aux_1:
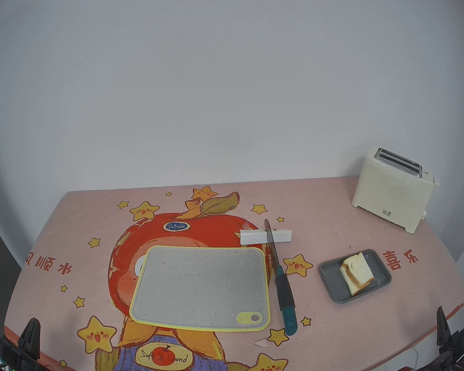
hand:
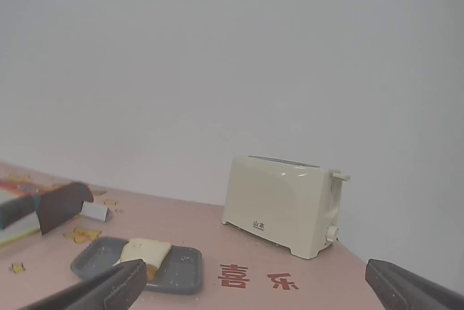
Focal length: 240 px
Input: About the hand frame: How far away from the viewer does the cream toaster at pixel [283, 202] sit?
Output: The z-distance from the camera to the cream toaster at pixel [283, 202] is 41.9 cm.
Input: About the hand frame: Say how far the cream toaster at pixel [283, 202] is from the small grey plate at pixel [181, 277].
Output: The real-world distance between the cream toaster at pixel [283, 202] and the small grey plate at pixel [181, 277] is approximately 21.8 cm.
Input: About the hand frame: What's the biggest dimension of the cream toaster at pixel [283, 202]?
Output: The longest visible dimension of the cream toaster at pixel [283, 202] is 23.5 cm.
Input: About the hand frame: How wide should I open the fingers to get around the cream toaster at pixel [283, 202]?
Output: The physical width of the cream toaster at pixel [283, 202] comes out to 15.5 cm.
